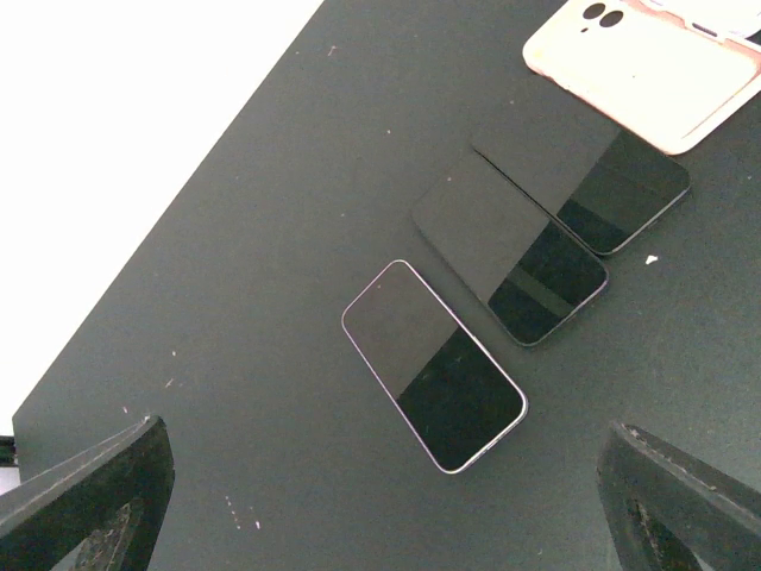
With fingers that open to 4 cm, is the black phone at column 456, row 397 too wide for the gripper to close around it? Reply YES or NO.

YES

To put the black phone where the phone case at column 667, row 80 is, should it go right or left in the photo?

right

quick one: in the image, would the black phone go down or up to get to the phone case at column 667, row 80?

up

